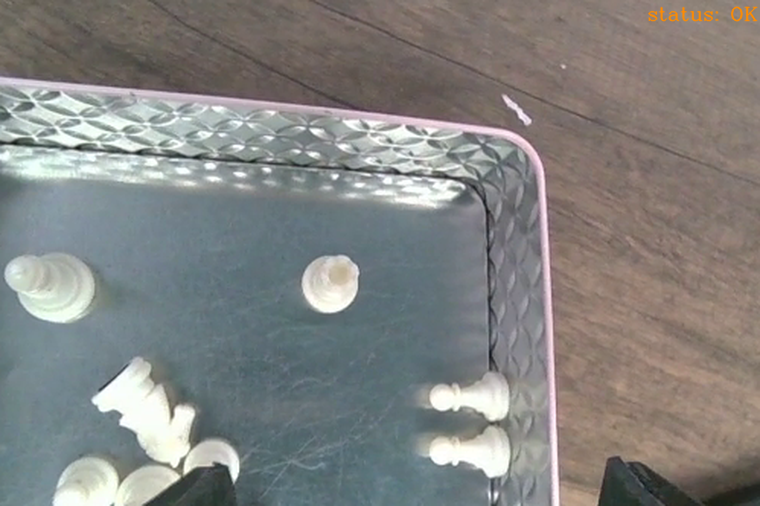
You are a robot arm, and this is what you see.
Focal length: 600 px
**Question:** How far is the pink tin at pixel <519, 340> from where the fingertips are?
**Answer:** 95 millimetres

